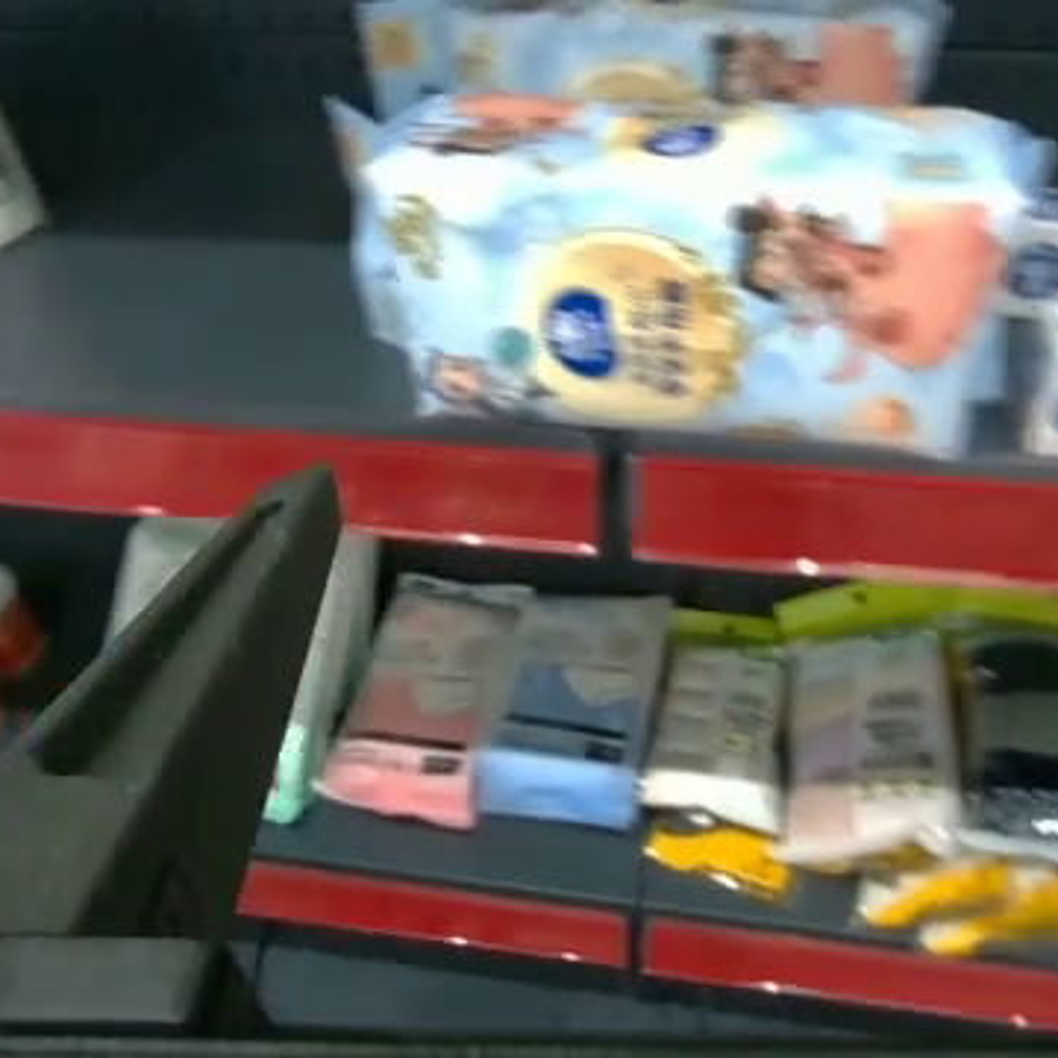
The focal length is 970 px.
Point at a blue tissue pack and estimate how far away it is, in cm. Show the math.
Pixel: (556, 762)
Edges: (551, 818), (589, 598)
Span in pixels = sqrt((589 - 551)**2 + (818 - 598)**2) = 223 px
True span ~ 17.9 cm
Depth = focal length * true span / span in pixels = 970 * 17.9 / 223 = 77.9 cm
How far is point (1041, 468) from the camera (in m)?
0.347
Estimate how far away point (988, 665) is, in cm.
68.8
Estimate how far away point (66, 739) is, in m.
0.082
